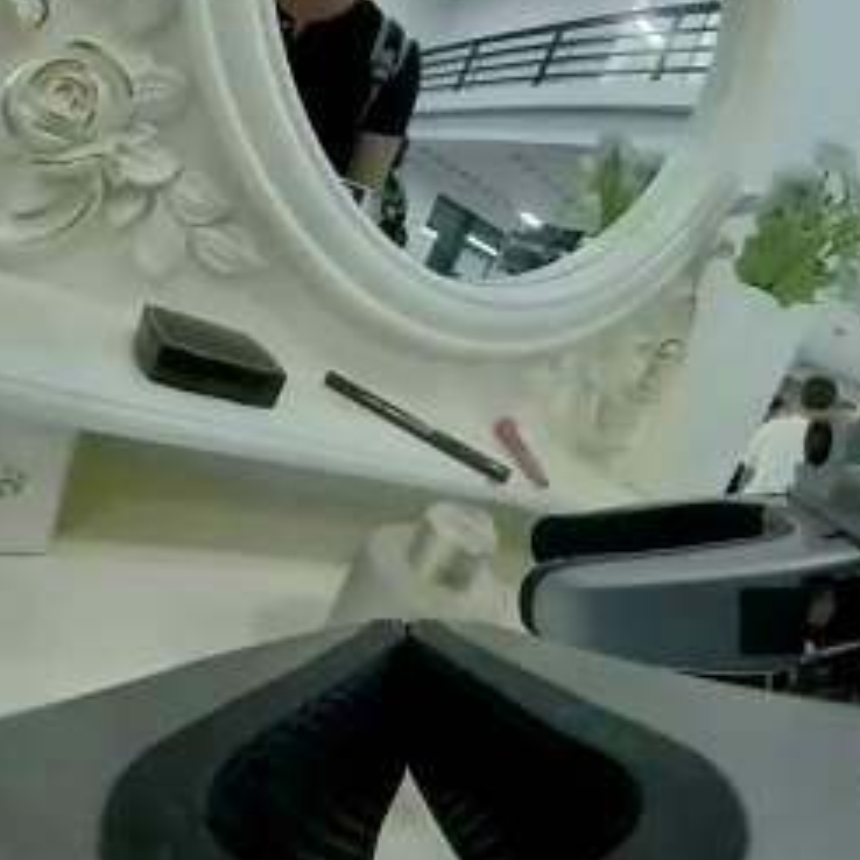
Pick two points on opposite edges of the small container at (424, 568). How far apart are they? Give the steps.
True span ~ 5.2 cm
Edge pixels: (355, 565), (488, 559)
Apparent span = sqrt((488 - 355)**2 + (565 - 559)**2) = 133 px
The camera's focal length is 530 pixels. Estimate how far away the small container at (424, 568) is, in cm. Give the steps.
Distance from the camera = focal length * true span / apparent span = 530 * 5.2 / 133 = 20.7 cm
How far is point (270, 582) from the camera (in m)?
0.269
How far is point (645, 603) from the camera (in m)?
0.124
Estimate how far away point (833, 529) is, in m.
0.129
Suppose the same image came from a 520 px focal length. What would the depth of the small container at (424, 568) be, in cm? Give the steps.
Distance from the camera = focal length * true span / apparent span = 520 * 5.2 / 133 = 20.3 cm
